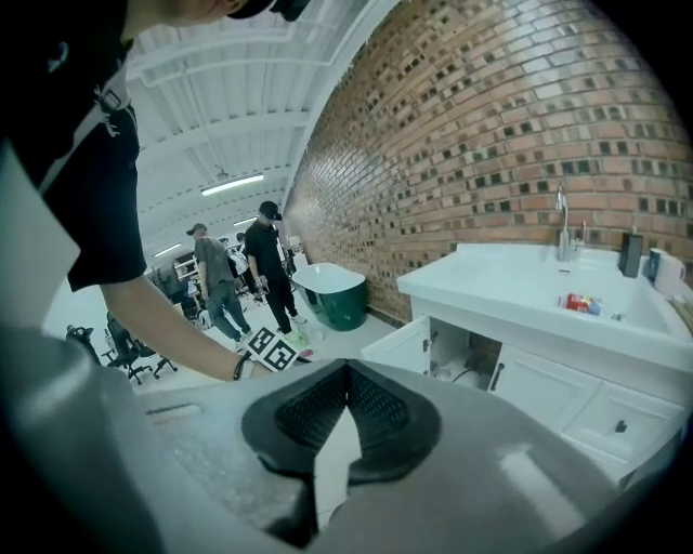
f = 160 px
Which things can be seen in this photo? The photo shows several people, a green bathtub, a white sink with a faucet, white cabinets, office chairs and a brick-patterned wall.
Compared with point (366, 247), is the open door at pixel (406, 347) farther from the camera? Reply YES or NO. NO.
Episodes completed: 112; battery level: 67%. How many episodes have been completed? 112 episodes.
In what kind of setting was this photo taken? An indoor workspace with a washing area.
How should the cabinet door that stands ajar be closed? Push it gently until shut.
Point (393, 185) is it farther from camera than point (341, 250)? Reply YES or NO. NO.
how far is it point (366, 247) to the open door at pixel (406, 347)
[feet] They're about 4.0 ft apart.
